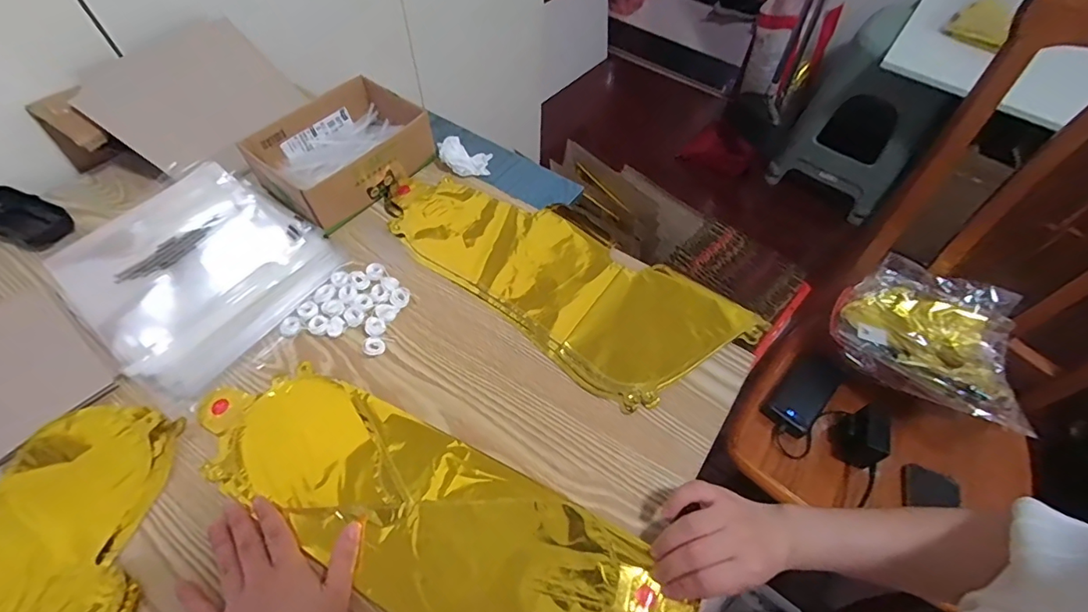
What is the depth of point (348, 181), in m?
0.568
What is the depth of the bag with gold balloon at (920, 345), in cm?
80.1
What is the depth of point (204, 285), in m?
0.507
